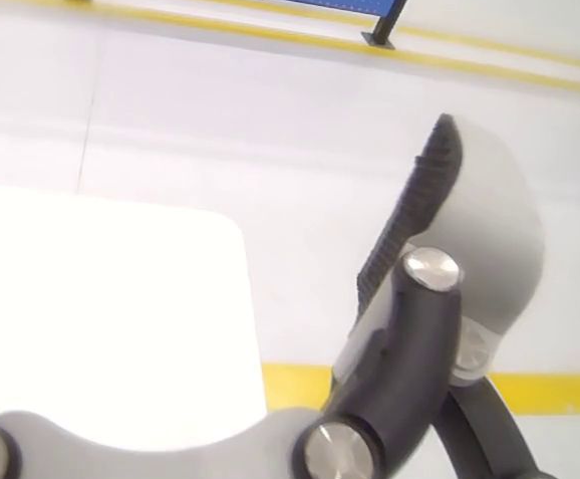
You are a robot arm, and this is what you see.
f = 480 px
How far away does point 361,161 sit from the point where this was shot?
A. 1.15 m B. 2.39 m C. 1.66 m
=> C
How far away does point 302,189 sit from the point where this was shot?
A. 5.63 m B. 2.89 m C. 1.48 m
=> C
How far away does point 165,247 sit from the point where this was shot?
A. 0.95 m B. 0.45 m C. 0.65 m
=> B
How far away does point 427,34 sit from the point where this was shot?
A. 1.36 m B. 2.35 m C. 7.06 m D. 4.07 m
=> B
